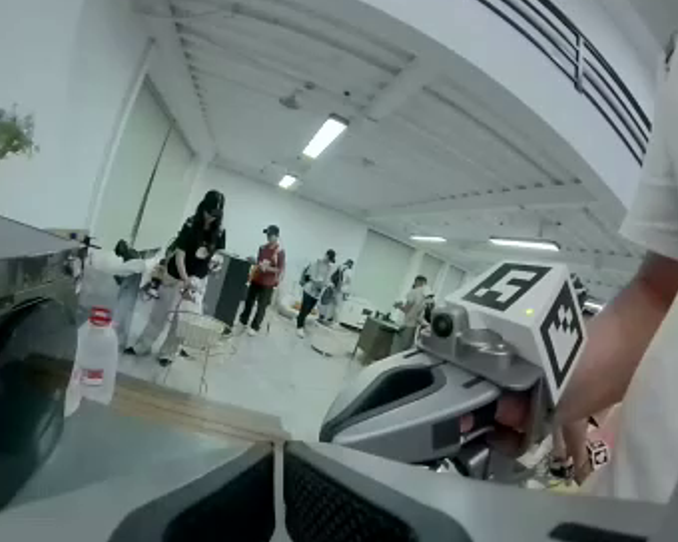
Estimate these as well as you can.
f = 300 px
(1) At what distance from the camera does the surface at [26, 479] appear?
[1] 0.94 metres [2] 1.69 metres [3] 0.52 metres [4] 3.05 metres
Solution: [3] 0.52 metres
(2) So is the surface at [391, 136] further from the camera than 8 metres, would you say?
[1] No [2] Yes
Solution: [1] No
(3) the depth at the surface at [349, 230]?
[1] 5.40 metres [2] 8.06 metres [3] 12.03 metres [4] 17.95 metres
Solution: [1] 5.40 metres
